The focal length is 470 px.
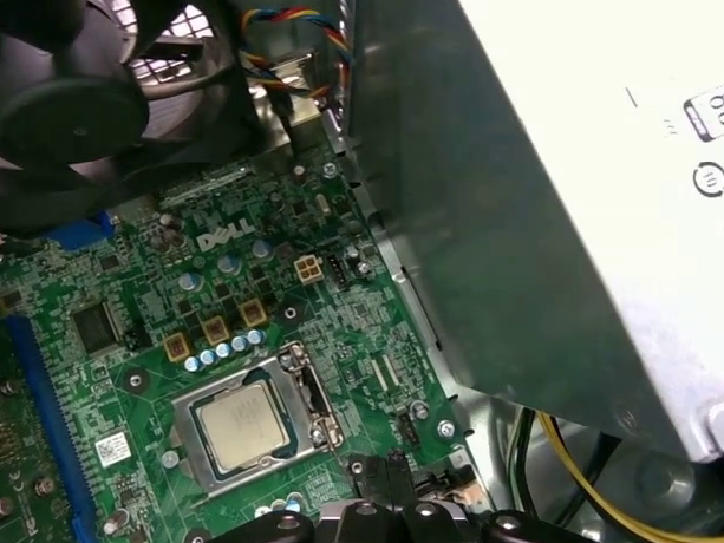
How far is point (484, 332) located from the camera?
15.0cm

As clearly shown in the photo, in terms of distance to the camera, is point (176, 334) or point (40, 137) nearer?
point (40, 137)

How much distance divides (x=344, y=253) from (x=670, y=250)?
0.504 ft

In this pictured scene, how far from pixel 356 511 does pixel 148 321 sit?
0.146m

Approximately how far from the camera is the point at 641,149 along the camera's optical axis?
8.2 centimetres

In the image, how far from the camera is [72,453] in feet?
0.647

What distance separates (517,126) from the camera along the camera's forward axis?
0.084 metres

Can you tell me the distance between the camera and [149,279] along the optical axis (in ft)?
0.703

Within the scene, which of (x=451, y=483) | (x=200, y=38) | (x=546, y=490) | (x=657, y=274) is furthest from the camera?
(x=546, y=490)

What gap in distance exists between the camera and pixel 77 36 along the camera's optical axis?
112 mm

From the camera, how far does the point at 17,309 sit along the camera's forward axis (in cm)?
20.8

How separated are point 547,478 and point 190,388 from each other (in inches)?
6.74

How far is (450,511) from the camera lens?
11.1 centimetres

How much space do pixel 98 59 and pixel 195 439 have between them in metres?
0.153

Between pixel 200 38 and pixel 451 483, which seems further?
pixel 451 483

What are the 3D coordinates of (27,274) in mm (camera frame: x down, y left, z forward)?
(1, 154, 211)

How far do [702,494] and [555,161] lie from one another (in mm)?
229

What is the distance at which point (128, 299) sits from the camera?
212 mm

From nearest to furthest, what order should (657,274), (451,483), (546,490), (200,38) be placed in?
(657,274), (200,38), (451,483), (546,490)

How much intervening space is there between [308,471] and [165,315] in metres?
0.096

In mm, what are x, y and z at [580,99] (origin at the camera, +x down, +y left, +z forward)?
(-31, -39, 83)

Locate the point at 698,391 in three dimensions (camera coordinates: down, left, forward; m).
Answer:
(0.020, -0.055, 0.076)

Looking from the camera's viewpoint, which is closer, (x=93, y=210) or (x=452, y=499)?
(x=93, y=210)
